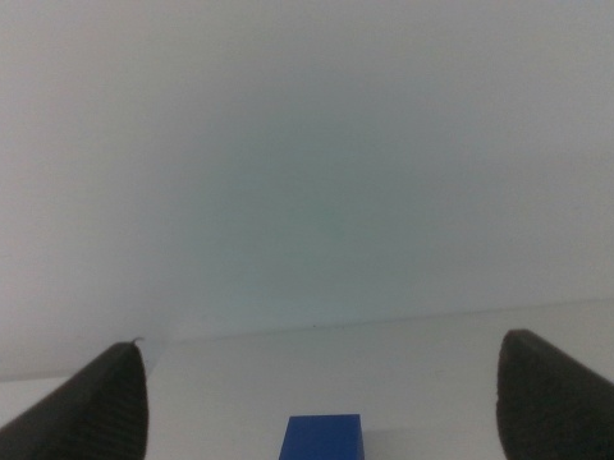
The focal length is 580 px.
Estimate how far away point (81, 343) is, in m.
0.68
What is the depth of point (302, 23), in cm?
55.8
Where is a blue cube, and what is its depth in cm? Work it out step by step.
Position in the image: (324, 436)
Endpoints: (285, 437), (361, 437)
Size in pixels = 361 - 285 = 76 px
True size ≈ 5.1 cm
Depth = focal length × true size / size in pixels = 580 × 5.1 / 76 = 38.9 cm
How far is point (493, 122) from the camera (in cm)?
58.4
